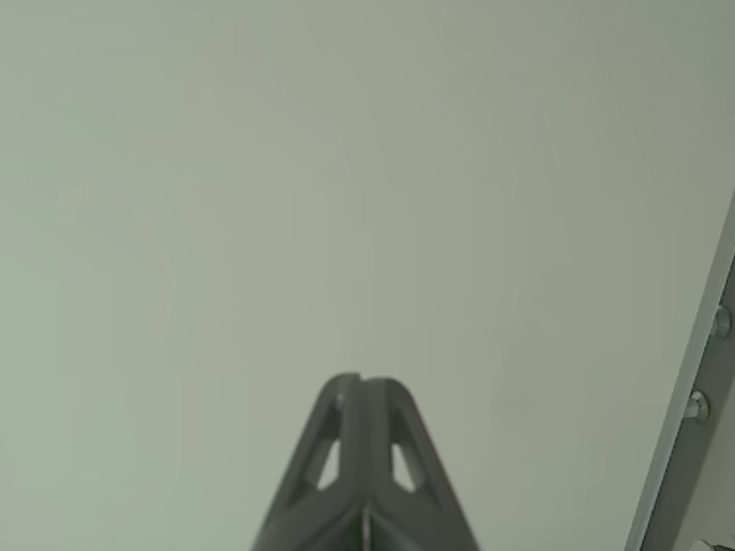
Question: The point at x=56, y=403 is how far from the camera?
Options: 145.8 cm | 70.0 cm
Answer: 70.0 cm

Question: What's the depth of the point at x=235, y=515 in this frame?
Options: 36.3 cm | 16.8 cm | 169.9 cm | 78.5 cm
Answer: 78.5 cm

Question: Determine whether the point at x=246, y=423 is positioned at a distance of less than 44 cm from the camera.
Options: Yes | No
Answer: No

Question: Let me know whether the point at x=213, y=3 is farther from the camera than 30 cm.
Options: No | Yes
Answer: Yes

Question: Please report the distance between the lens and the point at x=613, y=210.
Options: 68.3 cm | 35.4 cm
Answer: 68.3 cm

